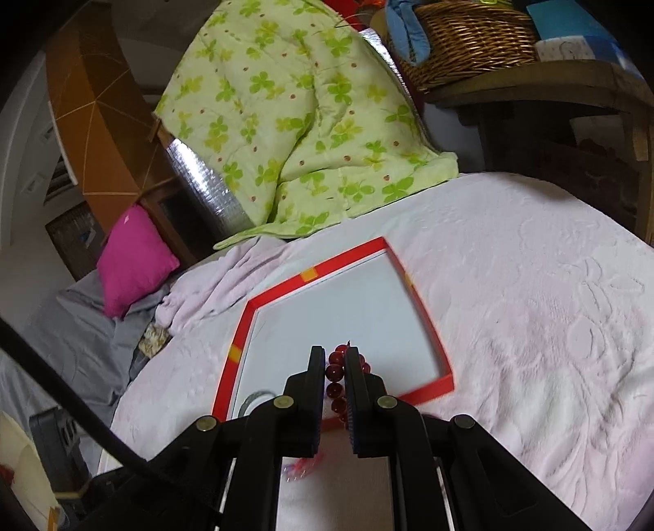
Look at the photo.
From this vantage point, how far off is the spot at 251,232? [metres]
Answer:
The spot at 251,232 sits about 0.739 metres away.
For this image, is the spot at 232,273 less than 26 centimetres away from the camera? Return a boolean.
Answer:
False
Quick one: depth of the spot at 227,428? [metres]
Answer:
The spot at 227,428 sits about 0.068 metres away.
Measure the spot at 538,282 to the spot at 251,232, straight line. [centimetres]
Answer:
roughly 73.1 centimetres
